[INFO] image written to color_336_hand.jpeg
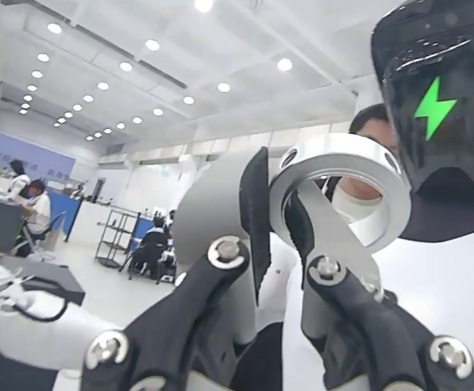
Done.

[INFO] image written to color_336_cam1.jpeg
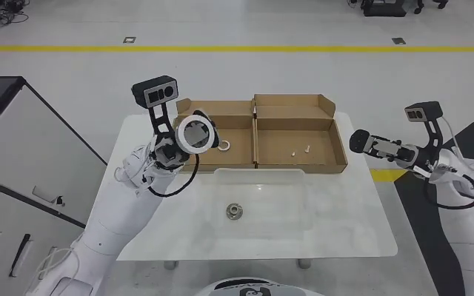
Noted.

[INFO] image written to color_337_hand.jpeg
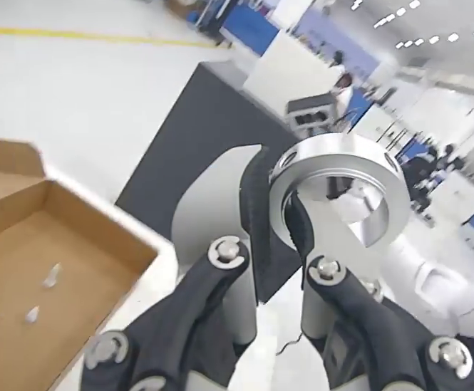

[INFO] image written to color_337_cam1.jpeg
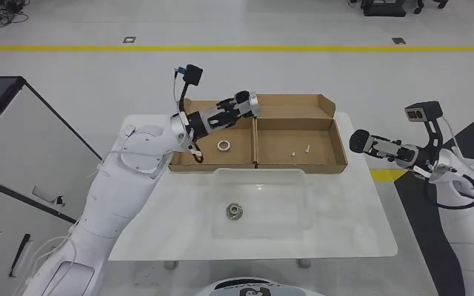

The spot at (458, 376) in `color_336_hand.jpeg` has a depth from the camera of 6.6 cm.
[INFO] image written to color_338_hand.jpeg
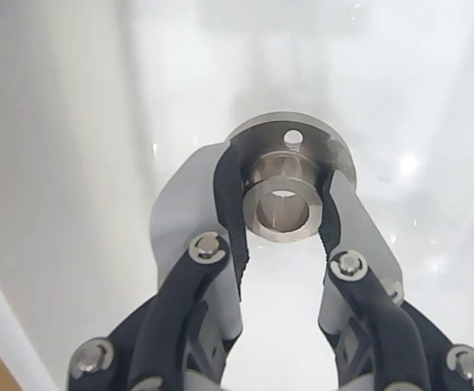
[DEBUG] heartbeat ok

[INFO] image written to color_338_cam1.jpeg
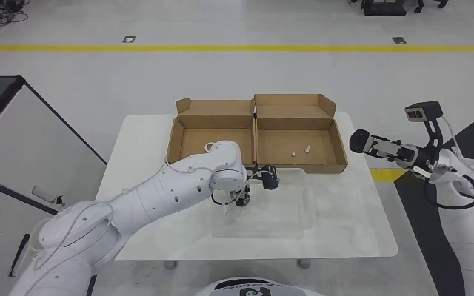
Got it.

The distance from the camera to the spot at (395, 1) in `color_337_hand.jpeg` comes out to 608.4 cm.
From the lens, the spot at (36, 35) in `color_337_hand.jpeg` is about 268.4 cm away.
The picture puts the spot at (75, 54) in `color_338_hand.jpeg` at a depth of 15.1 cm.
